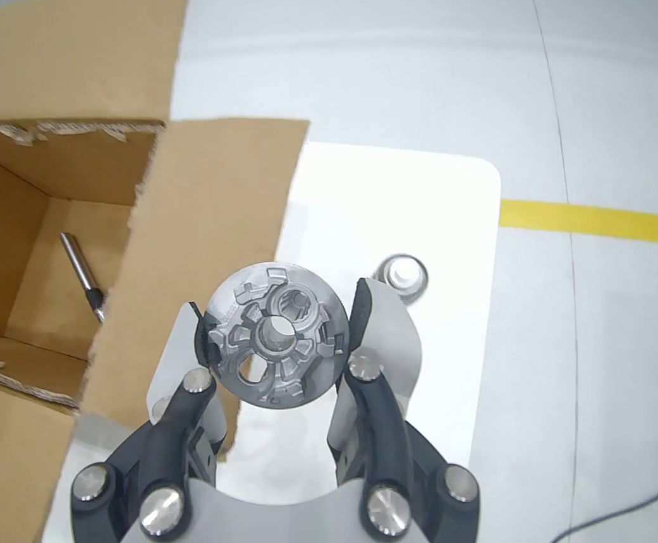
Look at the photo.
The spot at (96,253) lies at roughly 378 millimetres from the camera.
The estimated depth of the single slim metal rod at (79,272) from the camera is 359 millimetres.
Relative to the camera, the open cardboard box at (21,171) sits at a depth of 347 millimetres.
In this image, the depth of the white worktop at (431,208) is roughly 380 millimetres.
